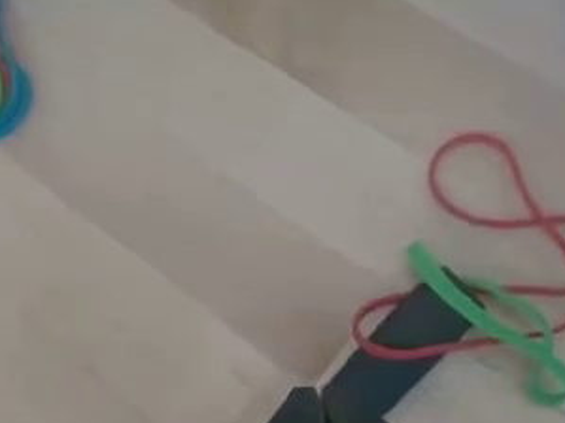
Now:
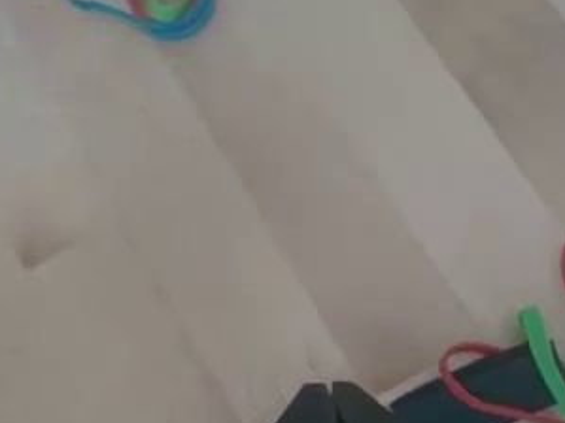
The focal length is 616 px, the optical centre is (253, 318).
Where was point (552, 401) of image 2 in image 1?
[468, 324]
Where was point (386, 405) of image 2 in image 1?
[325, 388]
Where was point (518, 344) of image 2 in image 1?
[417, 283]
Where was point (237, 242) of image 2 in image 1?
[133, 295]
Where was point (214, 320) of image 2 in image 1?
[140, 375]
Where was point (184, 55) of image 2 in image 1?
[20, 145]
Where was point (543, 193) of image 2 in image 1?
[389, 133]
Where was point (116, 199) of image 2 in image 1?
[11, 301]
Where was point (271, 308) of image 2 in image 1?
[187, 343]
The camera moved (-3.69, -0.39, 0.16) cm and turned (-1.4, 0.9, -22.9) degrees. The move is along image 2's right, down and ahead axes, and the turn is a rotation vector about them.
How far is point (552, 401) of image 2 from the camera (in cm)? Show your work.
Same point in image 1: (468, 324)
Lens distortion: small
Corrected for the turn = (468, 324) rotated by (1.4, -0.9, 22.9) degrees = (441, 390)
Disparity in x = 441 − 552 = -111 px
Pixels from centre = 441 − 253 = 188 px
Depth = (focal length × move right − pixels from centre × move ahead) ÷ disparity = (616 × (-3.69) − 188 × 0.16) ÷ (-111) = (-2273.04 − 30.08) ÷ (-111) = -2303.12 ÷ (-111) = 20.7 cm
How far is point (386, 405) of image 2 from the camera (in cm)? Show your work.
Same point in image 1: (325, 388)
Lens distortion: small
Corrected for the turn = (325, 388) rotated by (1.4, -0.9, 22.9) degrees = (285, 394)
Disparity in x = 285 − 386 = -101 px
Pixels from centre = 285 − 253 = 32 px
Depth = (focal length × move right − pixels from centre × move ahead) ÷ disparity = (616 × (-3.69) − 32 × 0.16) ÷ (-101) = (-2273.04 − 5.12) ÷ (-101) = -2278.16 ÷ (-101) = 22.6 cm
